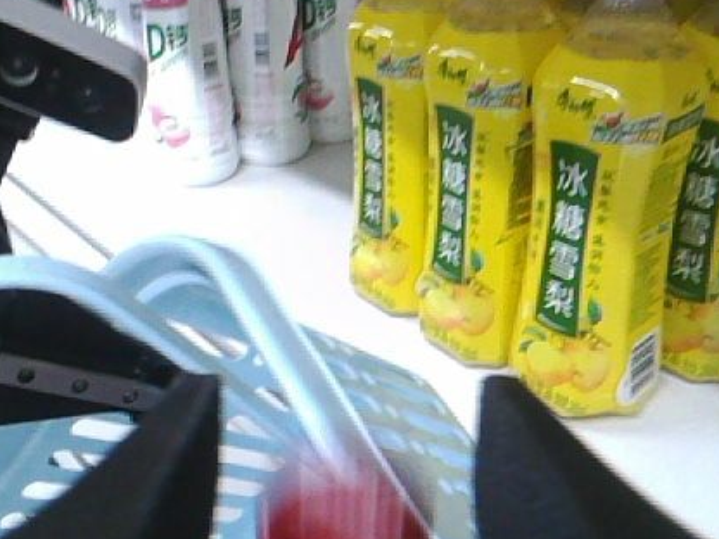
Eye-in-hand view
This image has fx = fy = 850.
<question>How far is pixel <502, 85> from me, looking through this camera (inches)?</question>
<answer>14.0 inches</answer>
<question>Which of these two is further from the camera: pixel <431, 303>, pixel <142, 201>?</question>
<answer>pixel <142, 201></answer>
<question>Verify: pixel <151, 453> has smaller depth from the camera than pixel <196, 311>. (yes/no)</question>
<answer>yes</answer>
<question>distance from camera to pixel <598, 486> (inches)?</question>
<answer>3.5 inches</answer>
